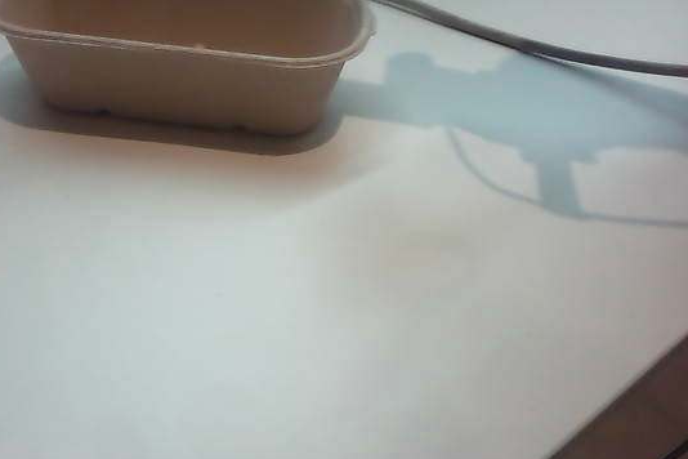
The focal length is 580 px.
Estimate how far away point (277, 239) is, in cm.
25.4
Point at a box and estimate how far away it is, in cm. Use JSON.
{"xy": [178, 52], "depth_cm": 26.2}
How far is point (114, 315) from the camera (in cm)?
22.0
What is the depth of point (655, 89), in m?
0.369
